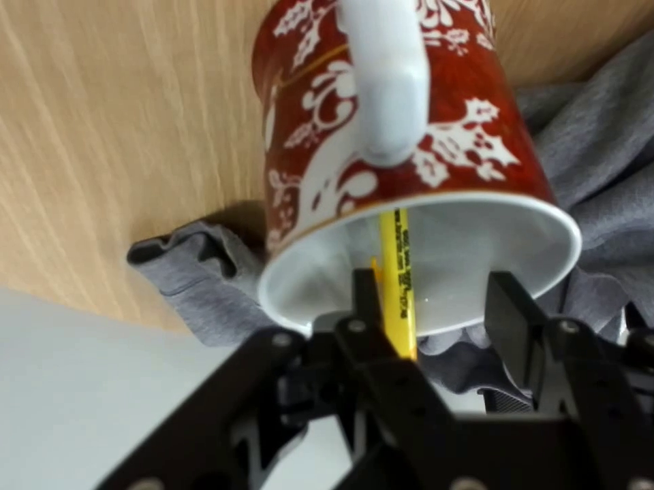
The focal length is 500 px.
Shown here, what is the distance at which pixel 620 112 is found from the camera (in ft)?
0.578

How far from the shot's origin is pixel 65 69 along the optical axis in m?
0.173

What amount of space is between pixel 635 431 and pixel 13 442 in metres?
1.358

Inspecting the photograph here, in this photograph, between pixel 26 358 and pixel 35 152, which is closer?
pixel 35 152

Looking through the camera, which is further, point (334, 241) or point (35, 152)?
point (35, 152)

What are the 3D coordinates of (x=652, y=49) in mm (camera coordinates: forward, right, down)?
(171, 113, -68)

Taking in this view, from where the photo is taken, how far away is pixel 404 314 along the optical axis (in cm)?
15.5

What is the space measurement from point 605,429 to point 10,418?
1369 millimetres

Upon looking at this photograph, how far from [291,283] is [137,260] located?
0.480 feet

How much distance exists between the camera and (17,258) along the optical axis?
278mm

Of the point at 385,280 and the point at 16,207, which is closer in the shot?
the point at 385,280

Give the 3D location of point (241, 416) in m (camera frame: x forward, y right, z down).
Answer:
(0.094, -0.016, 0.032)

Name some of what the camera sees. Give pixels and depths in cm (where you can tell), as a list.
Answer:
- yellow marker (398, 273): 15.3 cm
- cup (473, 88)

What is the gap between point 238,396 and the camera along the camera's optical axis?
9.9cm

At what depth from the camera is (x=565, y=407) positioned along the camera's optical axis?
0.096 meters

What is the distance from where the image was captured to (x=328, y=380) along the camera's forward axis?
11.9 cm

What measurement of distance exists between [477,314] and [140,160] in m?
0.152

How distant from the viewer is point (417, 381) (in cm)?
9.7
